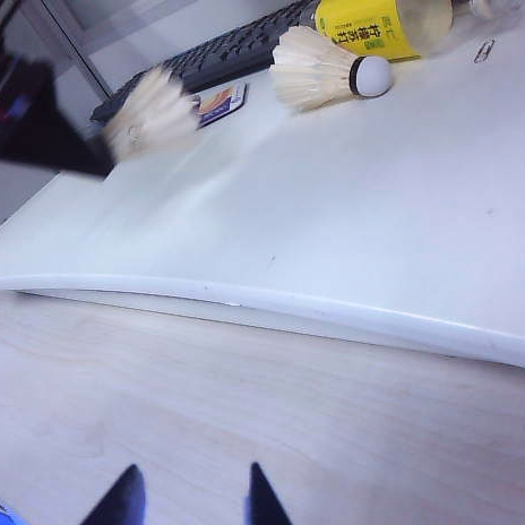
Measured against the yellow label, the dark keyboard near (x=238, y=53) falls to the left in the image.
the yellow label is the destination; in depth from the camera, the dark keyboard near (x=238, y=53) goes closer
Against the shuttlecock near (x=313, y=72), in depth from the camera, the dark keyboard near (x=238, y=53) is farther.
